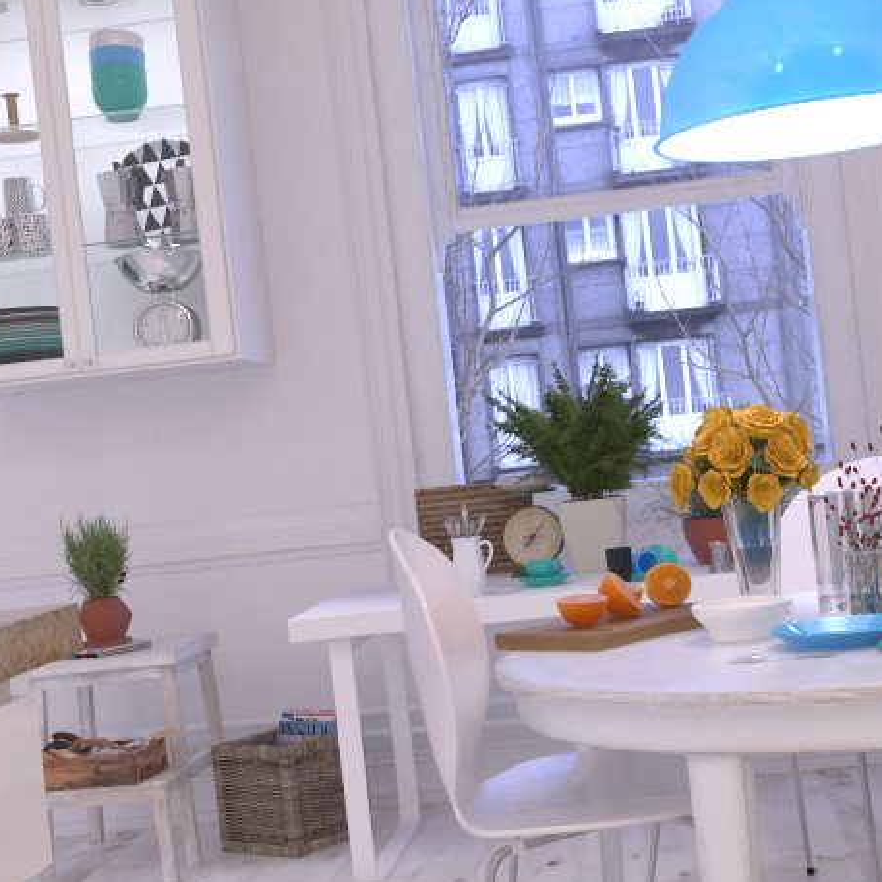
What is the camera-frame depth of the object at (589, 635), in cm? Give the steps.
Opposite edges: (494, 645), (697, 619)
Real size parallel to the image plane ≈ 32.4 cm
Size in the image = √((697 − 494)² + (645 − 619)²) = 205 px
Focal length ≈ 1720 px
Distance = focal length × real size / size in the image = 1720 × 32.4 / 205 = 271.8 cm
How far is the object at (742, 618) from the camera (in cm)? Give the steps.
Opposite edges: (692, 611), (791, 605)
Real size parallel to the image plane ≈ 14.5 cm
Size in the image = √((791 − 692)² + (611 − 605)²) = 99 px
Distance = focal length × real size / size in the image = 1720 × 14.5 / 99 = 251.9 cm
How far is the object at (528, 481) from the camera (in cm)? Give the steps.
Opposite edges: (495, 485), (555, 482)
Real size parallel to the image plane ≈ 15.0 cm
Size in the image = √((555 − 495)² + (485 − 482)²) = 60 px
Distance = focal length × real size / size in the image = 1720 × 15.0 / 60 = 430.0 cm
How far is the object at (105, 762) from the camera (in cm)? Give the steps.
Opposite edges: (42, 763), (168, 752)
Real size parallel to the image plane ≈ 30.1 cm
Size in the image = √((168 − 42)² + (763 − 752)²) = 126 px
Distance = focal length × real size / size in the image = 1720 × 30.1 / 126 = 410.9 cm
